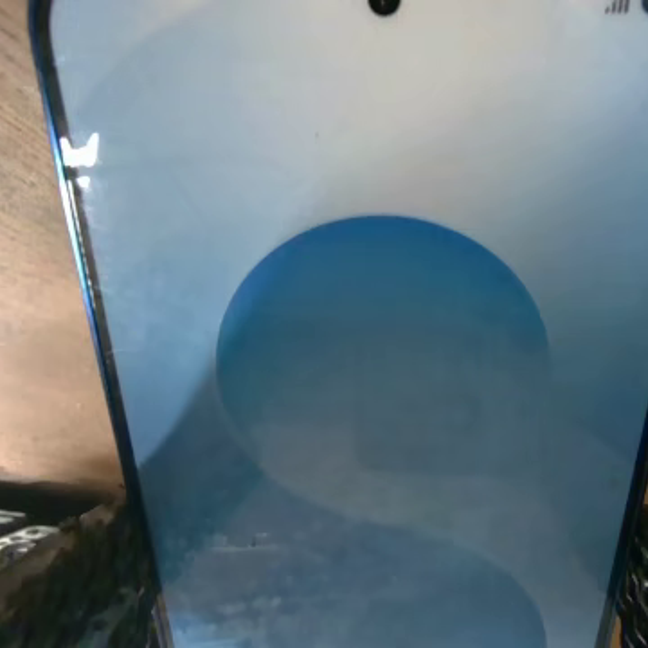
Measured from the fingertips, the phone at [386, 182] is 5.6 cm away.
